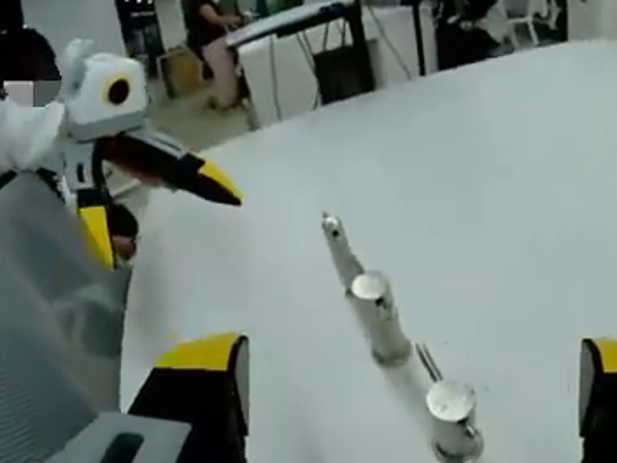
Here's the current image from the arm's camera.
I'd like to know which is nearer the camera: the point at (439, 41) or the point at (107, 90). point at (107, 90)
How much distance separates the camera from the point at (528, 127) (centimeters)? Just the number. 40.0
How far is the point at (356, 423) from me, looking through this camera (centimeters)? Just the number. 19.4
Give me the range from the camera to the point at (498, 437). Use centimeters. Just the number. 15.6
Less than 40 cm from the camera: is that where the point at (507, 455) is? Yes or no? Yes
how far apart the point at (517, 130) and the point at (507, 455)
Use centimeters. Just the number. 39.1
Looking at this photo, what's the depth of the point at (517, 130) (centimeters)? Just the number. 40.2
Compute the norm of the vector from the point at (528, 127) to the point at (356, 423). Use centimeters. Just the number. 40.6
